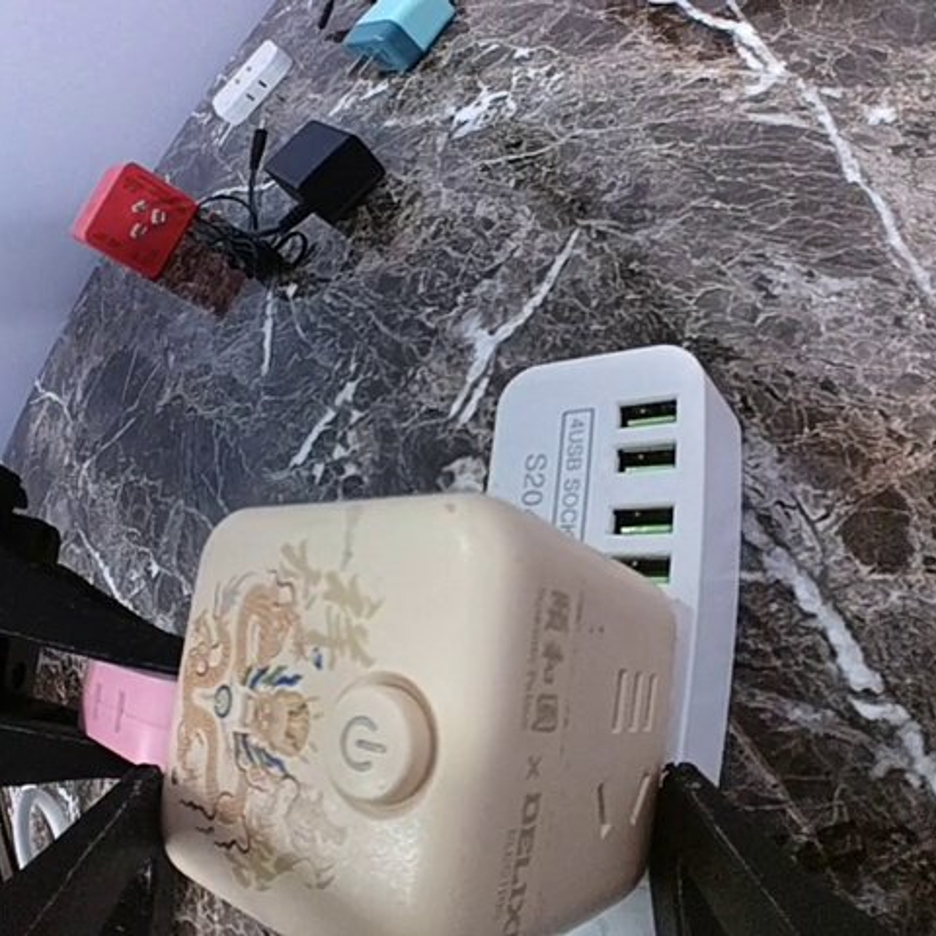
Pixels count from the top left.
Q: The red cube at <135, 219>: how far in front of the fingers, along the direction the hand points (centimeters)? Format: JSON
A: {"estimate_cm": 35.2}
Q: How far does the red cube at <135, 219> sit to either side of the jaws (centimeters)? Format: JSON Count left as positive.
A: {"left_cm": 18.0}
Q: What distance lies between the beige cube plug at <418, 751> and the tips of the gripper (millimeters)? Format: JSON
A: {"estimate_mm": 39}
